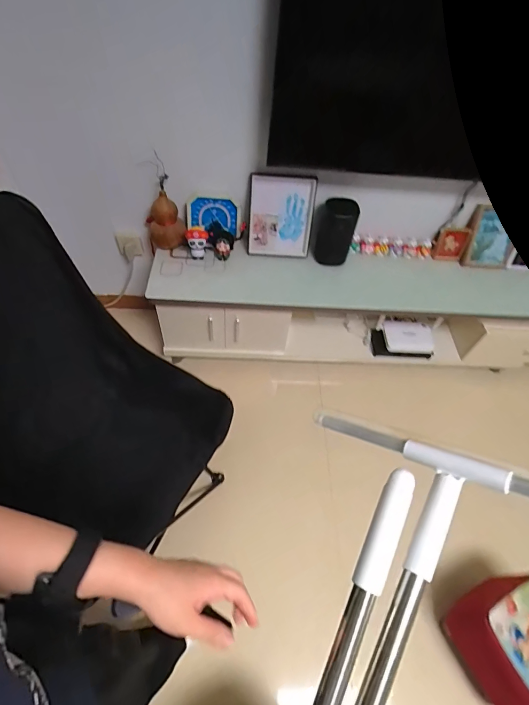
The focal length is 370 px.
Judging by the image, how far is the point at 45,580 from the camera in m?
0.32

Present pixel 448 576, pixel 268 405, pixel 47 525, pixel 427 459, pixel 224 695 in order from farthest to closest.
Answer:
pixel 268 405, pixel 448 576, pixel 224 695, pixel 427 459, pixel 47 525

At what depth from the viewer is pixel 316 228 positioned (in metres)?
1.34

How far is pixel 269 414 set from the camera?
5.146 feet

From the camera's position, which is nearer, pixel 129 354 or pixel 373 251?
pixel 129 354

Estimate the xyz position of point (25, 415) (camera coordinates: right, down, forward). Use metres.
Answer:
(-0.628, 0.166, 0.978)

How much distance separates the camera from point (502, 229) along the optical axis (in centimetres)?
134.6

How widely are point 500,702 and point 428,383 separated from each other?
110.1 centimetres

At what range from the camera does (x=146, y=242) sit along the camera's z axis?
1550mm

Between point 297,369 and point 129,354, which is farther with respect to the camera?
point 297,369

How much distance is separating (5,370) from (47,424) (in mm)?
186

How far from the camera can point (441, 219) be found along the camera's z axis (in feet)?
4.45

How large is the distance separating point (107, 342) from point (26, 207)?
361 mm

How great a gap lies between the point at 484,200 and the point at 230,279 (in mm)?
942

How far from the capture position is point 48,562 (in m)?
0.32

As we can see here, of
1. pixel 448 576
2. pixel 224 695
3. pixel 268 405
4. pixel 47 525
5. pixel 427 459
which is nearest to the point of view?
pixel 47 525

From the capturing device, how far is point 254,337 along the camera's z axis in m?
1.47

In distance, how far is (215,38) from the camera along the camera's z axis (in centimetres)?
76.6

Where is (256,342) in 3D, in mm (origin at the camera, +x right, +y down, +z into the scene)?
(-31, -40, 1497)

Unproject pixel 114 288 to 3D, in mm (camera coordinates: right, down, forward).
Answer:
(-709, -301, 1756)

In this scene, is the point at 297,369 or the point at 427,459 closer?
the point at 427,459

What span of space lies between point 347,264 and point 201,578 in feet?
4.14

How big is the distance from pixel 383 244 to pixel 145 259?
1001 millimetres
